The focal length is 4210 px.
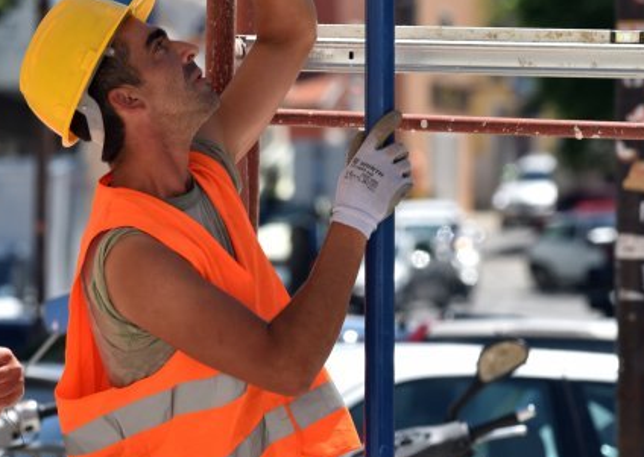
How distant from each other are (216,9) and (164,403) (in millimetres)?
1723

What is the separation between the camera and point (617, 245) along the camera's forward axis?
13788 millimetres

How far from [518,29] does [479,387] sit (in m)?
3.81

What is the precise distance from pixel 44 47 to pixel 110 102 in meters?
0.15

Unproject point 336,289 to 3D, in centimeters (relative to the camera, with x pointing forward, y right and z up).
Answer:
(648, 2, -9)

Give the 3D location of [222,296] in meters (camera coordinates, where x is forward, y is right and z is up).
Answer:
(6.49, -0.15, -0.11)

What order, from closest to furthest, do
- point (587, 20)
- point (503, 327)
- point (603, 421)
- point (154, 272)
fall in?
point (154, 272), point (603, 421), point (503, 327), point (587, 20)

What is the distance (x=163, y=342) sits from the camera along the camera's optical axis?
22.1ft

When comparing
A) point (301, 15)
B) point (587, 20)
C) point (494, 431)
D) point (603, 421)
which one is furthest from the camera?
point (587, 20)

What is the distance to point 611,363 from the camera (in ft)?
47.5

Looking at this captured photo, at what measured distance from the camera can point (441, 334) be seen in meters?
18.5

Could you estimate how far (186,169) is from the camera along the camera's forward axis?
711cm

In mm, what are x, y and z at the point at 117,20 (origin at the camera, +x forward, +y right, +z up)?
(7127, -346, 353)

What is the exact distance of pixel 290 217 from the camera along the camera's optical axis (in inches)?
2519

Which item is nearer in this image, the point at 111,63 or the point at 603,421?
the point at 111,63

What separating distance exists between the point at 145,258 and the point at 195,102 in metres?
0.58

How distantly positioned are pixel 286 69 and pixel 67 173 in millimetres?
52850

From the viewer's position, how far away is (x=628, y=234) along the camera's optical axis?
13874mm

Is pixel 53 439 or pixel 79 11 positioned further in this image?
pixel 53 439

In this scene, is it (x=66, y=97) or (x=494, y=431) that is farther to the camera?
(x=494, y=431)

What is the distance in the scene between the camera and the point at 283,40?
7.76 meters

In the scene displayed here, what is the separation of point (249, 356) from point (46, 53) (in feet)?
3.10

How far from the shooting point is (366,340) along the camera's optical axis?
698 centimetres
